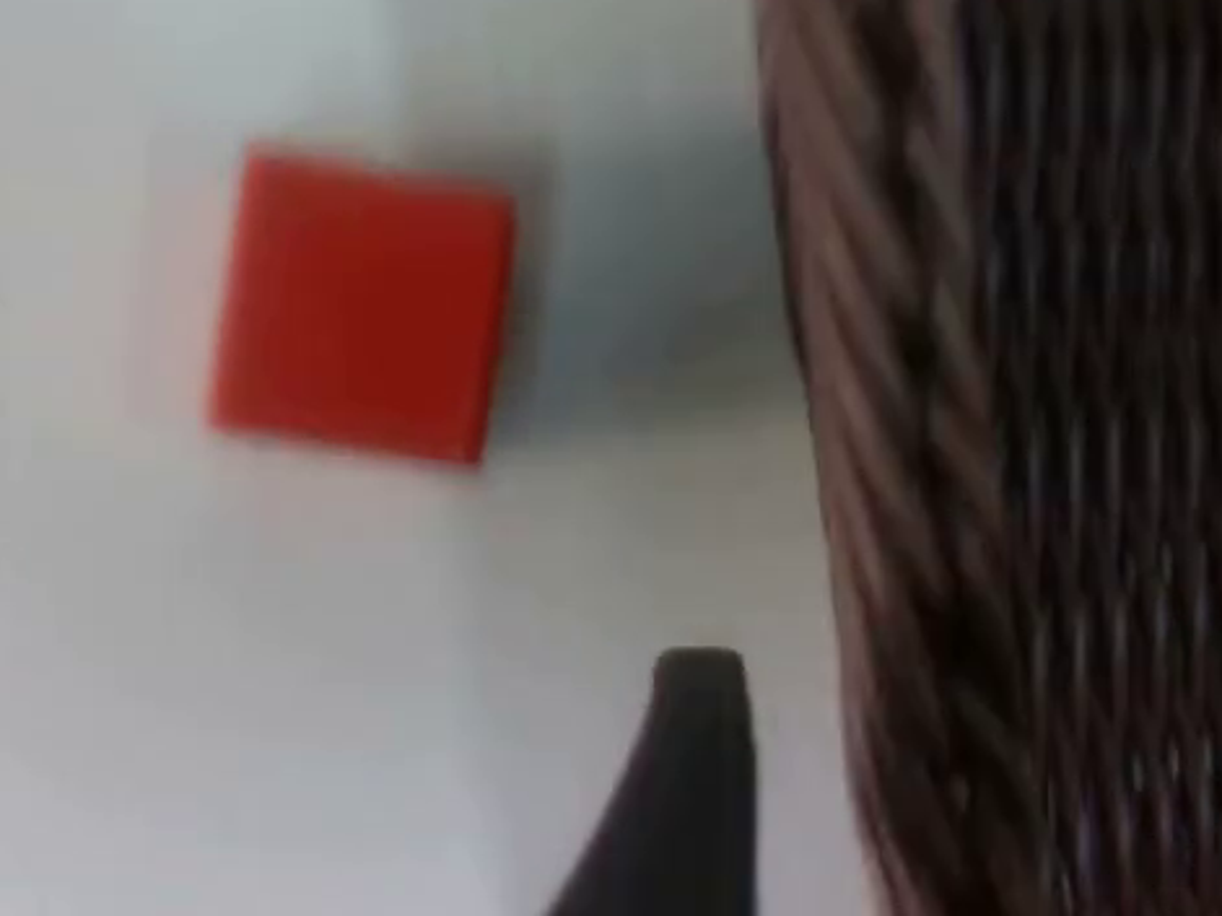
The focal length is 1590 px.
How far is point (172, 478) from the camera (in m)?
0.193
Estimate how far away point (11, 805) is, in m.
0.186
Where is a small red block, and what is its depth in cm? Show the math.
Position in the image: (367, 294)
Endpoints: (230, 287), (502, 328)
Size in pixels = √((502 - 230)² + (328 - 287)²) = 275 px
Real size ≈ 3.0 cm
Depth = focal length · real size / size in pixels = 1590 · 3.0 / 275 = 17.3 cm
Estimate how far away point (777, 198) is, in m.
0.216
